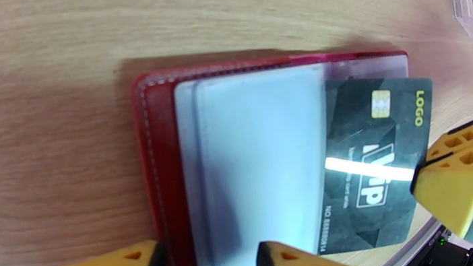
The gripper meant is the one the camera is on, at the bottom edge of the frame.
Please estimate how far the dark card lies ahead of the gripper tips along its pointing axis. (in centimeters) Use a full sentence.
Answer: Looking down the gripper's axis, the fingertips are behind the dark card by 2.4 centimeters.
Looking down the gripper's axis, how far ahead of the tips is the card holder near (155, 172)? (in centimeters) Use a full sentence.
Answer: In the pointing direction, the distance still to close between the jaws and the card holder is 0.8 centimeters.
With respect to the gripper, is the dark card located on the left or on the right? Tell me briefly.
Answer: The dark card lies to the gripper's right.
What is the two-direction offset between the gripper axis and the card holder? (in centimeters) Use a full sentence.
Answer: The sideways and vertical offset from the gripper's axis to the card holder is 1.7 centimeters to the left and 3.1 centimeters up.
